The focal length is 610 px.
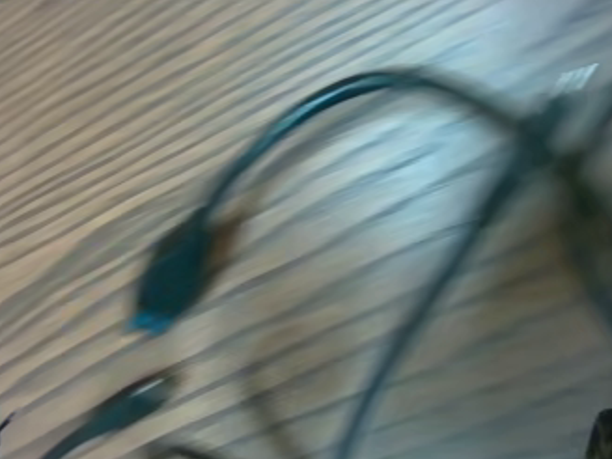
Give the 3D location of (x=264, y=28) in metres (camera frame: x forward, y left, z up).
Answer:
(0.165, 0.012, 0.055)

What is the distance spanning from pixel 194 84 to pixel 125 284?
64 millimetres

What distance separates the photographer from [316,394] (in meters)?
0.169

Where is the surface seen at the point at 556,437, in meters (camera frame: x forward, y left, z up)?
(0.150, -0.062, -0.051)

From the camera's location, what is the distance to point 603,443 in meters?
0.093

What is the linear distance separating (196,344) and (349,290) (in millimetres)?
50

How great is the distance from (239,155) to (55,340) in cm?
8.9

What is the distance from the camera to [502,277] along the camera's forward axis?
151 millimetres

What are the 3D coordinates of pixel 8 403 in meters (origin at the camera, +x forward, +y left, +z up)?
(0.204, 0.101, -0.059)

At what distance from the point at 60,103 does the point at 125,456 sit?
0.371ft

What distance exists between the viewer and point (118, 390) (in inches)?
7.46

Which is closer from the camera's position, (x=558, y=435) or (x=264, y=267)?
(x=558, y=435)

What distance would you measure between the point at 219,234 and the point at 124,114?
0.155ft

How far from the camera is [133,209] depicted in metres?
0.182

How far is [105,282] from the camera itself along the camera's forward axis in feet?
0.616

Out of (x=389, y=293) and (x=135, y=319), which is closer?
(x=389, y=293)

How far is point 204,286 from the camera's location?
0.177 metres

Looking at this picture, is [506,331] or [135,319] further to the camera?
[135,319]

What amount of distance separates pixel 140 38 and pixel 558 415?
153 millimetres

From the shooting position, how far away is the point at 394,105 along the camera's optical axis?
15.6 centimetres

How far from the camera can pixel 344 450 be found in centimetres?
16.8

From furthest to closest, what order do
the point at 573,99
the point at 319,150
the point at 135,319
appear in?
the point at 135,319, the point at 319,150, the point at 573,99

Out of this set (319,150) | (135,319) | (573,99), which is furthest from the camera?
(135,319)
